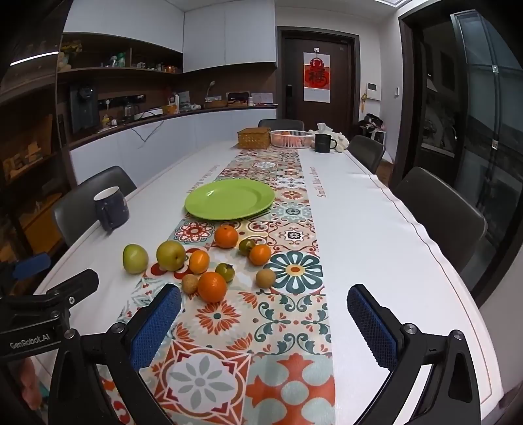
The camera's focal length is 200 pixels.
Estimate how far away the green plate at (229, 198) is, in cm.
49.1
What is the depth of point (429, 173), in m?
0.443
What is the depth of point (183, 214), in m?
0.459
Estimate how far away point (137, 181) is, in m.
1.209
